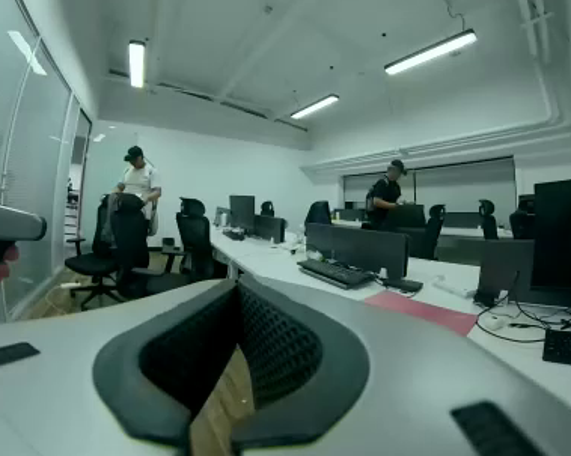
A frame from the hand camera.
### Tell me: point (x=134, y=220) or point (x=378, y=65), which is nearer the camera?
Point (x=134, y=220).

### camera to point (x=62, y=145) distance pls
Roughly 175 cm.

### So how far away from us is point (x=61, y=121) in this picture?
Roughly 157 cm.

